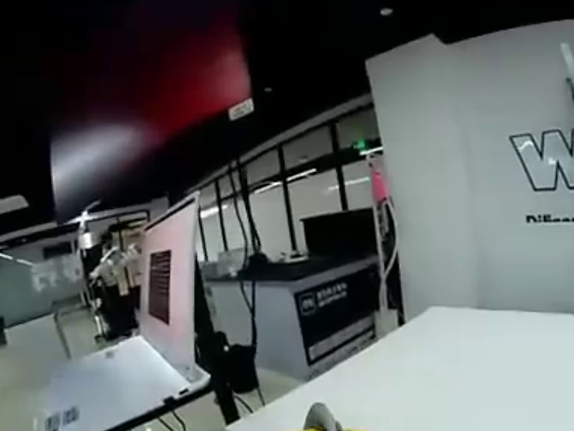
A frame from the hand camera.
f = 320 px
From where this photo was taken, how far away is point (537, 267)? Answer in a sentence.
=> Relative to the camera, point (537, 267) sits at a depth of 71.5 cm.
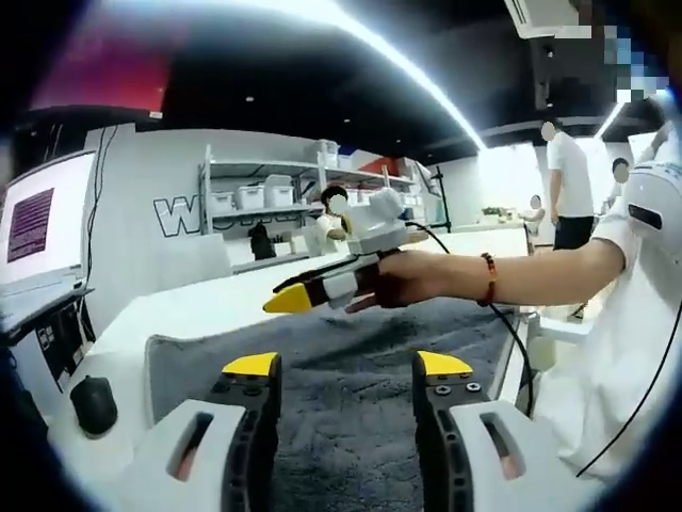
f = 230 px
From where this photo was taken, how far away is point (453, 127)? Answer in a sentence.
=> Relative to the camera, point (453, 127) sits at a depth of 366.8 cm.
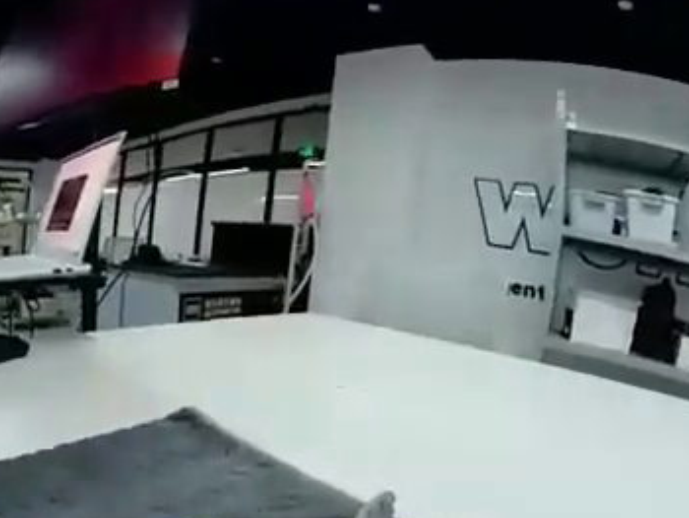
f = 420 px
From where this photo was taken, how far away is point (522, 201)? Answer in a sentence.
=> Relative to the camera, point (522, 201) sits at a depth of 242.8 cm.
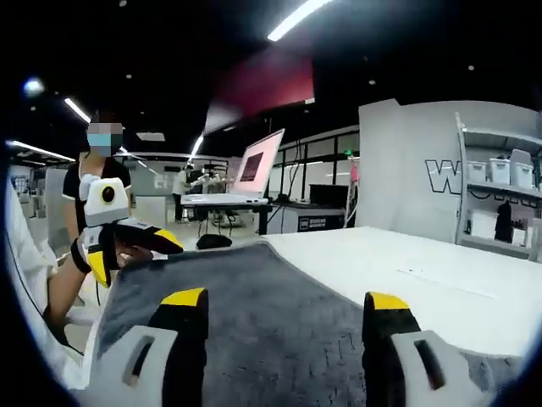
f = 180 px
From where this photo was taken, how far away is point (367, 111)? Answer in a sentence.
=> Relative to the camera, point (367, 111) sits at a depth of 236.0 cm.
